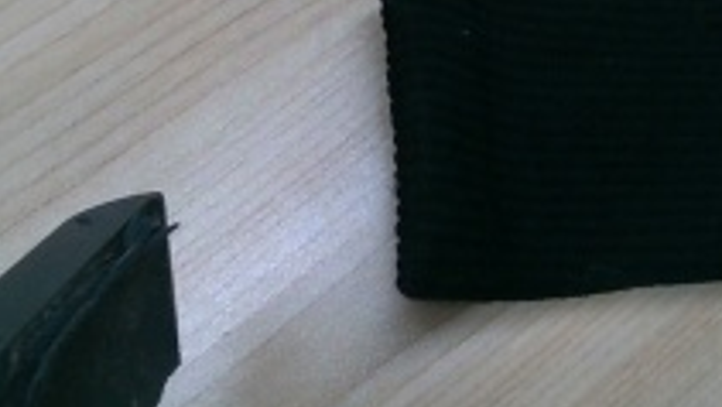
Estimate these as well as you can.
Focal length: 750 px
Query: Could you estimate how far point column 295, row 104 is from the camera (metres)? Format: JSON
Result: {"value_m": 0.158}
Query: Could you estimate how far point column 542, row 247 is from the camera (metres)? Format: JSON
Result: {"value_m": 0.145}
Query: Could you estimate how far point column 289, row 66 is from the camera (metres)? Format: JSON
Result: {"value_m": 0.160}
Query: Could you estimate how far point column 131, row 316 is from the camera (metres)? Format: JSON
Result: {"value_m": 0.085}
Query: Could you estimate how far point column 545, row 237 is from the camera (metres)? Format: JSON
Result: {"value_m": 0.146}
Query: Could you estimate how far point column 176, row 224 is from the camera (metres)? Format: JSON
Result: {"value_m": 0.151}
